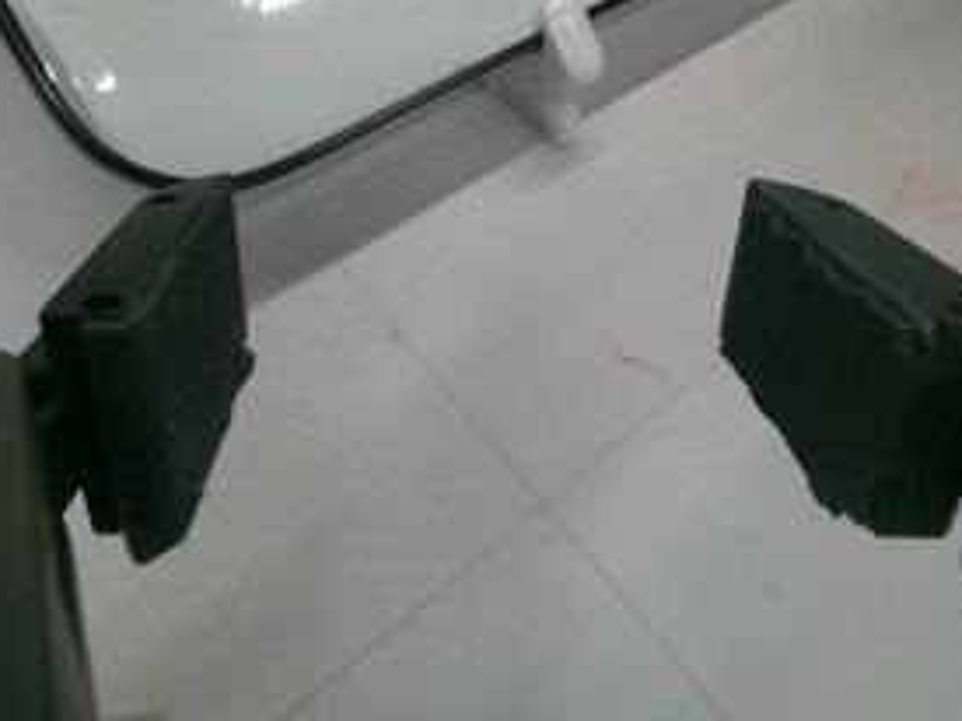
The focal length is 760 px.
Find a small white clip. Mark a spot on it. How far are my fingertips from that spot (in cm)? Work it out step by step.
Where the fingertips would meet: at (474, 268), depth ≈ 10.8 cm
Small white clip: at (540, 82), depth ≈ 19.9 cm
Forward = object depth − fingertip depth = 19.9 − 10.8 = 9.1 cm
Right of the fingertips ≈ 2.1 cm
Down from the fingertips ≈ -5.3 cm
Straight-line distance = √(forward² + right² + down²) = √(9.1² + 2.1² + (-5.3)²) = 10.7 cm
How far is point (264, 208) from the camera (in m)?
0.19
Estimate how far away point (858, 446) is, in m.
0.09
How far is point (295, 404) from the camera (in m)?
0.16
